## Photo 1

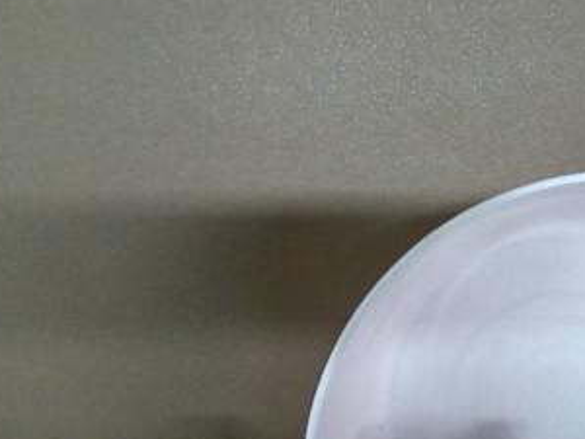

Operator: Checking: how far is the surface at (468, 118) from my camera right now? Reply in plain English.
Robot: Estimated at 173 millimetres.
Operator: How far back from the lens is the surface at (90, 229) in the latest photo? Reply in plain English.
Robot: 186 millimetres from the camera.
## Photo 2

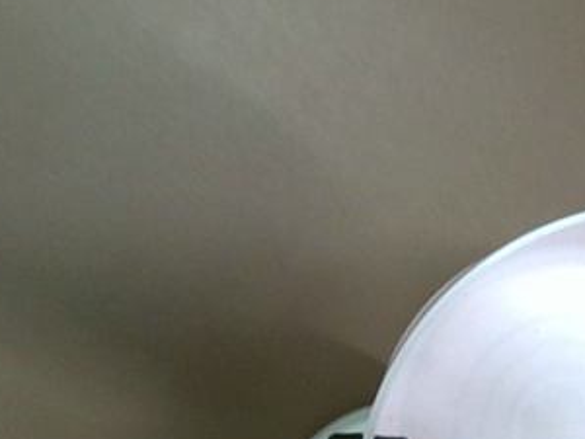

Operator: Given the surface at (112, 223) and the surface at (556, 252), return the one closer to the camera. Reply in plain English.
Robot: Looks like the surface at (556, 252).
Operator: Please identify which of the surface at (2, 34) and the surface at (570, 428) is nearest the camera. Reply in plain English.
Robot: The surface at (570, 428) is nearer the lens.
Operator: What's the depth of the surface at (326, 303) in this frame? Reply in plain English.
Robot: About 290 millimetres.
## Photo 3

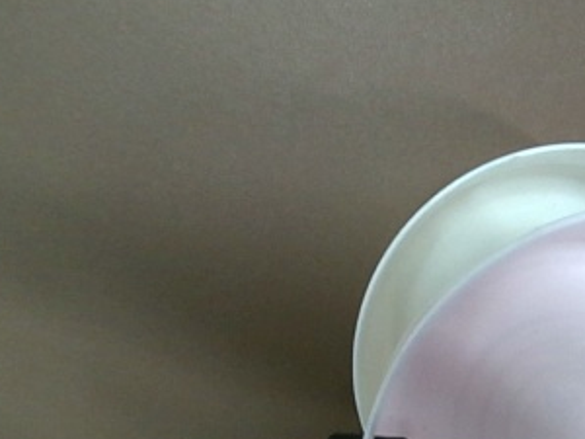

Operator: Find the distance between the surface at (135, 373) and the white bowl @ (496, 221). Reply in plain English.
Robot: Just about 125 millimetres.
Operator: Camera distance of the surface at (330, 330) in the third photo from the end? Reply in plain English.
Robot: 183 millimetres, roughly.
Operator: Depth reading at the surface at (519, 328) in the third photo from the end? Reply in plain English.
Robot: Close to 173 millimetres.
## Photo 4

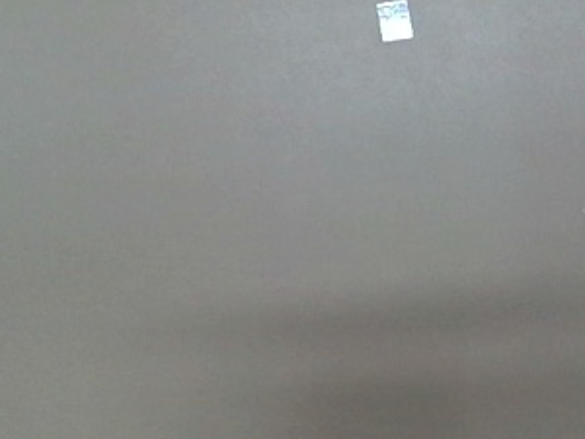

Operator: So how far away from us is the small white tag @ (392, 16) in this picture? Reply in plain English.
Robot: The camera is 577 millimetres from the small white tag @ (392, 16).
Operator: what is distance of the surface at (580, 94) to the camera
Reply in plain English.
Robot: Around 557 millimetres.
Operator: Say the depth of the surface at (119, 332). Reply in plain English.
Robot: Depth: 657 millimetres.
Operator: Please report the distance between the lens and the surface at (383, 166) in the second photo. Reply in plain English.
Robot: Roughly 285 millimetres from the viewpoint.
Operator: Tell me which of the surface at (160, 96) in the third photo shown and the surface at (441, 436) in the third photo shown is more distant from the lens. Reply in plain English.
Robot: I'd go with the surface at (160, 96) in the third photo shown.
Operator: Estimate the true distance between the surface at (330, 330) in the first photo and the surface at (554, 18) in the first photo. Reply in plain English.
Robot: 91 millimetres
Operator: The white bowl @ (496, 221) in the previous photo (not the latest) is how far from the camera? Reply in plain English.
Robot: Around 216 millimetres.
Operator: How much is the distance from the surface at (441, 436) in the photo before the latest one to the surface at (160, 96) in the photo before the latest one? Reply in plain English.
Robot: Estimated: 129 millimetres.
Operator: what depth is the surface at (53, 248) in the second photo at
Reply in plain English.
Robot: Approximately 287 millimetres.
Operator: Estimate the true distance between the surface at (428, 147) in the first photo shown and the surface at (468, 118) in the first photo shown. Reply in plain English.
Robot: About 12 millimetres, straight-line.
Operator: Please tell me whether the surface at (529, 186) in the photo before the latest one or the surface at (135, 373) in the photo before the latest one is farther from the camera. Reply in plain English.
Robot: That's the surface at (135, 373) in the photo before the latest one.
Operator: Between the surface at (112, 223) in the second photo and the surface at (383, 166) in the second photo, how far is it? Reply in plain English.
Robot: ~101 millimetres
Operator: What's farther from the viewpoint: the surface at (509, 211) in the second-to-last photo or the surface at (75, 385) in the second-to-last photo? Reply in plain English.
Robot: I think the surface at (75, 385) in the second-to-last photo.
